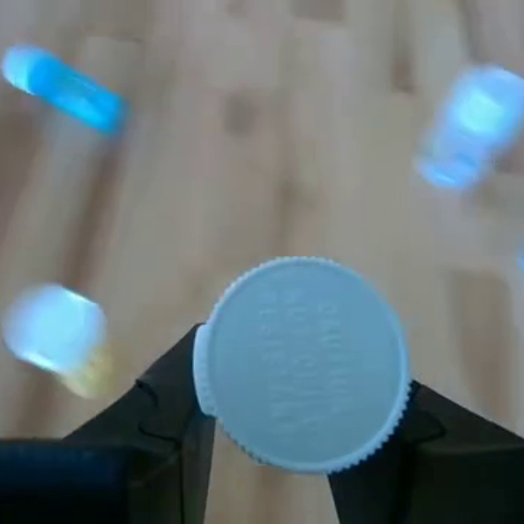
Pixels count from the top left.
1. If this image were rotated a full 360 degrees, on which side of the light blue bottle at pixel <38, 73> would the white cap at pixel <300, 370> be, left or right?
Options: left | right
right
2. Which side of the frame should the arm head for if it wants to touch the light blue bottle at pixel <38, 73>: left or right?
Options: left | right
left
